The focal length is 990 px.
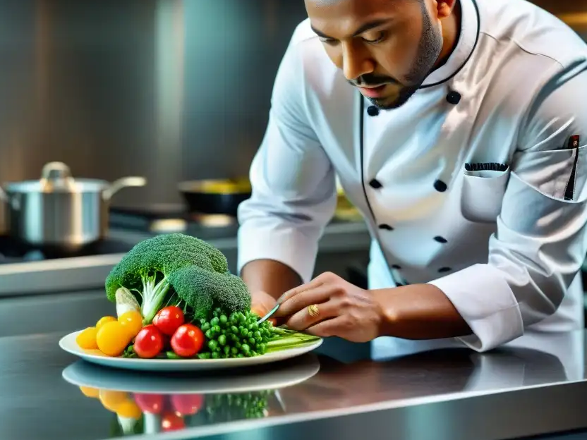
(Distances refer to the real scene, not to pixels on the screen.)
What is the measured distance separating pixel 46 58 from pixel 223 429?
2.79m

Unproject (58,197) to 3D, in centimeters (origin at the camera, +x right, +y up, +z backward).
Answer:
(-74, 7, -310)

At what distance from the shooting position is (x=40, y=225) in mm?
3115

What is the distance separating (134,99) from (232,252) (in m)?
0.94

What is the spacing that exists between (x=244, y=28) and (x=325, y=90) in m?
2.10

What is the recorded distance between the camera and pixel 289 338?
4.76 feet

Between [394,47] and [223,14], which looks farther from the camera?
[223,14]

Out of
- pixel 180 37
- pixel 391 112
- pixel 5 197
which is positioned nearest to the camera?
pixel 391 112

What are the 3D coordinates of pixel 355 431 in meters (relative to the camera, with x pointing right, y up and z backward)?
(0.07, -0.25, -1.19)

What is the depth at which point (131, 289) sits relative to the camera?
149 cm

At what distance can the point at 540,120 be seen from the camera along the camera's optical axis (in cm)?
171

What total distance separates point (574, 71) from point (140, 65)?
7.81 ft

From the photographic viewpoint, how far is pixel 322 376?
4.52 ft

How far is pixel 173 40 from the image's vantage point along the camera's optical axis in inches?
152

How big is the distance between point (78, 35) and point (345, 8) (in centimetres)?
241

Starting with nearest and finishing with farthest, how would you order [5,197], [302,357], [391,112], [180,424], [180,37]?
[180,424] → [302,357] → [391,112] → [5,197] → [180,37]

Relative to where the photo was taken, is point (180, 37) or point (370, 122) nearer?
point (370, 122)

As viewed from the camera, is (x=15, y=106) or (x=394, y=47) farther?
(x=15, y=106)

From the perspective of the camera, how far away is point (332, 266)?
3.45 meters

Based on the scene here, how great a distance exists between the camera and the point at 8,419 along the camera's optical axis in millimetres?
1164

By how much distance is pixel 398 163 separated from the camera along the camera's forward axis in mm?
1888

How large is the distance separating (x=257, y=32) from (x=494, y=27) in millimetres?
2252

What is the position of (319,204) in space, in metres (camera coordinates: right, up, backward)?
(0.06, 0.03, -2.10)
